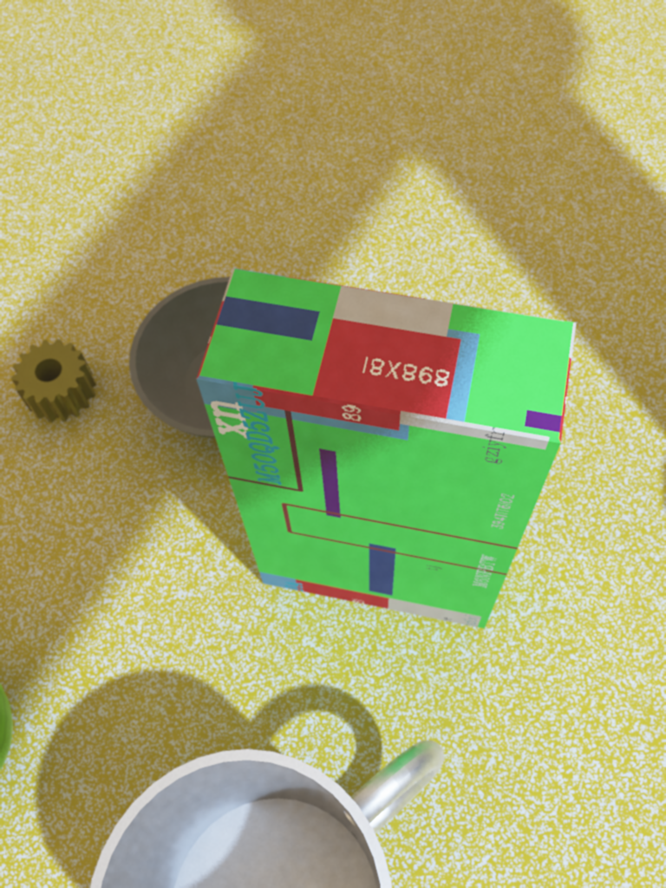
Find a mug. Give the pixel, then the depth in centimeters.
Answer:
[261,825], 36.5 centimeters

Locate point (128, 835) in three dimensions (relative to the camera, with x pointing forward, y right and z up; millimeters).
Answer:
(272, -60, -115)

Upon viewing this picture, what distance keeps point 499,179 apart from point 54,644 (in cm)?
33.6

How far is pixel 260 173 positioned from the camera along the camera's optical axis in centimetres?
52.2

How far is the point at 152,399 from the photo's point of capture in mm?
432

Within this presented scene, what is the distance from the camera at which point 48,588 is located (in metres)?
0.416

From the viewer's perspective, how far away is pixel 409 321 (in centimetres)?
25.8

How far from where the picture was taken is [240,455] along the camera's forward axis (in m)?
0.293

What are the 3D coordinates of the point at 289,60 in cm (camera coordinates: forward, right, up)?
(56.2, -2.7, 23.3)

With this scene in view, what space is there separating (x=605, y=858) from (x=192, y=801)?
0.543 ft

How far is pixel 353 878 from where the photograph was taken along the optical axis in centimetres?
35.5

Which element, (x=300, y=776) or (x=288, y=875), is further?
(x=288, y=875)

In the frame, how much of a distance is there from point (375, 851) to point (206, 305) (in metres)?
0.281

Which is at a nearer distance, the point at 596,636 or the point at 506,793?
the point at 506,793

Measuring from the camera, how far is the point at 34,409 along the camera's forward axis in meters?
0.447

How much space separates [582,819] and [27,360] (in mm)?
321

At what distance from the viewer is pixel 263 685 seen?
15.49 inches

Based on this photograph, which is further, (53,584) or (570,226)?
(570,226)
